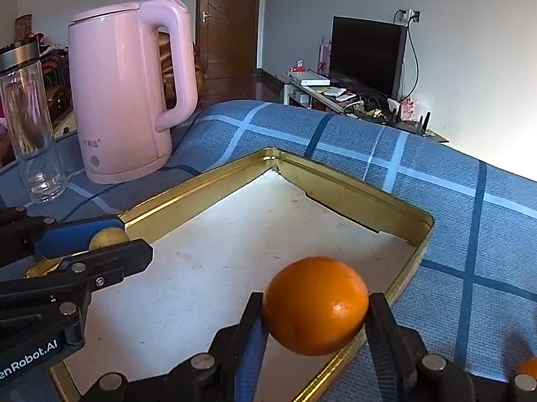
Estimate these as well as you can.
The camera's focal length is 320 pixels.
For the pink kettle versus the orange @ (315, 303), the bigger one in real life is the pink kettle.
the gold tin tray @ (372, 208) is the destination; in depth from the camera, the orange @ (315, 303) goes farther
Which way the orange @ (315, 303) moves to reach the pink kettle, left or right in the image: left.
